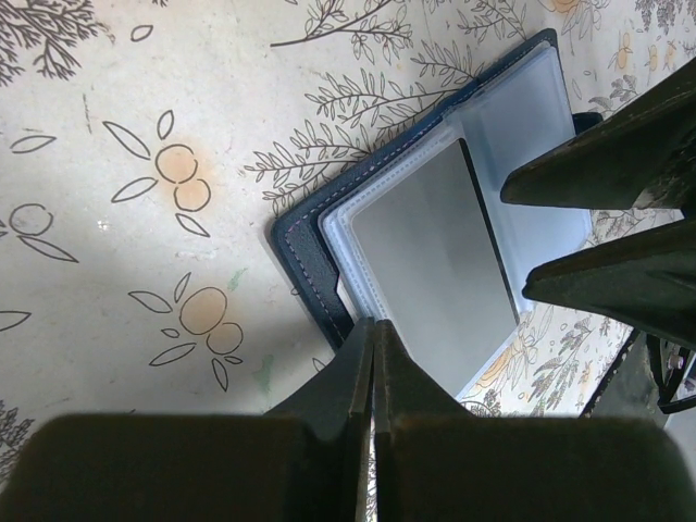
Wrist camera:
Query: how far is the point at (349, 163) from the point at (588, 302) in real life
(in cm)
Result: 8.9
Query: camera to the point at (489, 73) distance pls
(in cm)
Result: 17.8
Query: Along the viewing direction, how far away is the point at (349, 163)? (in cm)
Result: 14.5
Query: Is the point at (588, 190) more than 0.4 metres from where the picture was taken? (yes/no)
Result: no
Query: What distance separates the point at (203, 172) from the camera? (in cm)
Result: 11.8
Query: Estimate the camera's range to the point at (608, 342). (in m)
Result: 0.286
